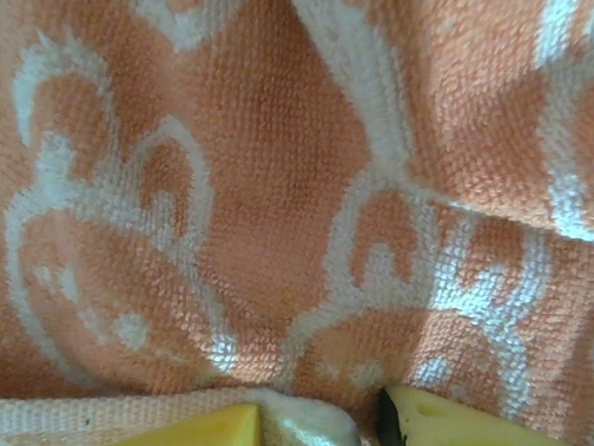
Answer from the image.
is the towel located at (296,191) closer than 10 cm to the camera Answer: Yes
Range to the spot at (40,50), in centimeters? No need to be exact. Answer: 8 cm
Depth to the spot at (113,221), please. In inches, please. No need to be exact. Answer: 3 in
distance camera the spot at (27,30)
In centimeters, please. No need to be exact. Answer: 8 cm
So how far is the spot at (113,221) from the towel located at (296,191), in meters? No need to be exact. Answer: 0.03 m
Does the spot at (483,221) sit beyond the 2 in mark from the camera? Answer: Yes
